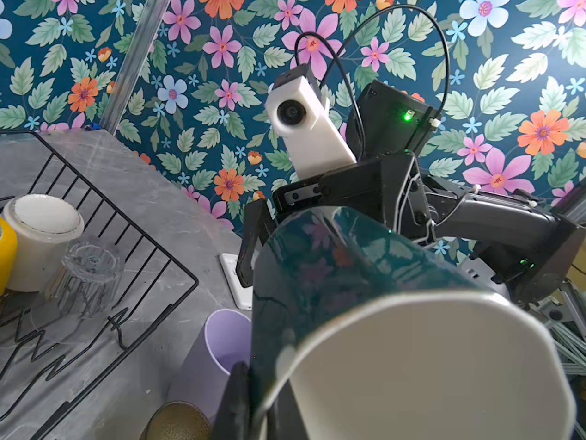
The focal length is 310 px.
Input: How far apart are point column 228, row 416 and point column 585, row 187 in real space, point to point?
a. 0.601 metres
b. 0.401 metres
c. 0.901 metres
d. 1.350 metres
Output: c
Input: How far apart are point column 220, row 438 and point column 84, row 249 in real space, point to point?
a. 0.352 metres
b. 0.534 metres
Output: a
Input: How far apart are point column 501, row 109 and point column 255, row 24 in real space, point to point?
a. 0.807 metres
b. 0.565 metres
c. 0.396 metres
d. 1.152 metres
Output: b
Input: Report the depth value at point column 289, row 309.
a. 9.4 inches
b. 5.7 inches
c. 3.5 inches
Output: c
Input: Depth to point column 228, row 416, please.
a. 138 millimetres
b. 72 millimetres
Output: b
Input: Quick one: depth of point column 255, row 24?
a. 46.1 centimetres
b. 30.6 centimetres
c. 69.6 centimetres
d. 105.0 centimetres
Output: c
